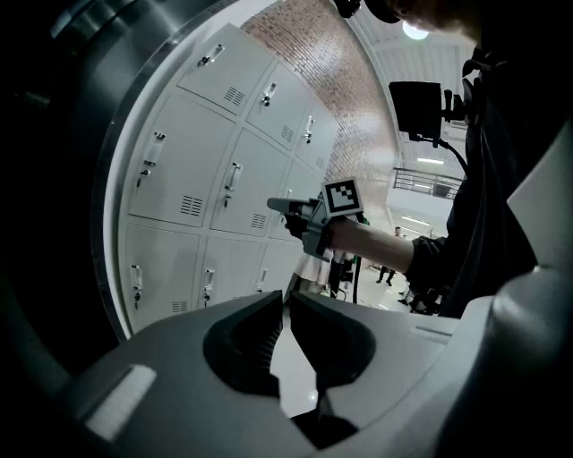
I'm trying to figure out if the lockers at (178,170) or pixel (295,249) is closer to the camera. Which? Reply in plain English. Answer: Between the lockers at (178,170) and pixel (295,249), the one more in the foreground is the lockers at (178,170).
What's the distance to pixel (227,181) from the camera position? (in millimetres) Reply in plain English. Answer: Looking through the camera, pixel (227,181) is about 472 mm away.
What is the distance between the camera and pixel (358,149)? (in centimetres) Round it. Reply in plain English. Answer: Pixel (358,149) sits 189 cm from the camera.
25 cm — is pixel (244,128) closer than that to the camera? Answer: no
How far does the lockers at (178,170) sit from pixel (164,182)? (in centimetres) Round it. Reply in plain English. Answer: Pixel (164,182) and the lockers at (178,170) are 6 cm apart.
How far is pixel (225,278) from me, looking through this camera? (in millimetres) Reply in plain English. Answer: From the lens, pixel (225,278) is about 580 mm away.
